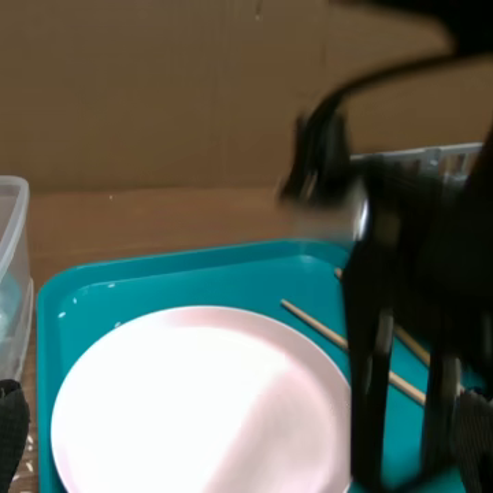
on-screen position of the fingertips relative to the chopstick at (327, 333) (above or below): below
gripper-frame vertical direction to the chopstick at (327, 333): down
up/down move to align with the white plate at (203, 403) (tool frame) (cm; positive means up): -15
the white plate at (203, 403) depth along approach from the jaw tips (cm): 15
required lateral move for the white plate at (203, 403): left
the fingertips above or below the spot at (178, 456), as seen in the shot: above
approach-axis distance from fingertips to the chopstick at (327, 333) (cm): 23
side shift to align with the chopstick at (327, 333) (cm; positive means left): -7
